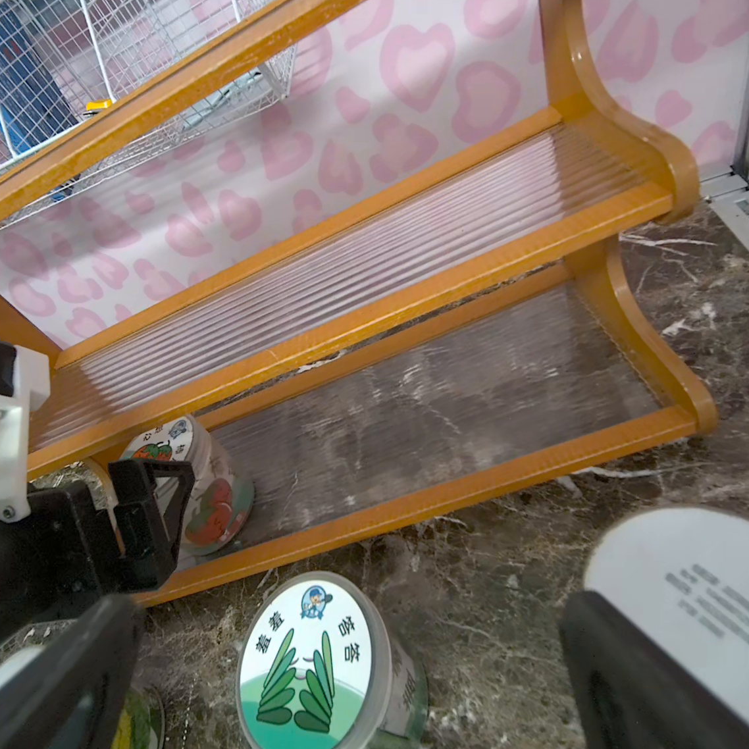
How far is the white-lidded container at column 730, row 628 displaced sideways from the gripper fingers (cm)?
Right 14.1 centimetres
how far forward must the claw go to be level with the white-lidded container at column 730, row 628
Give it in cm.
~4.4 centimetres
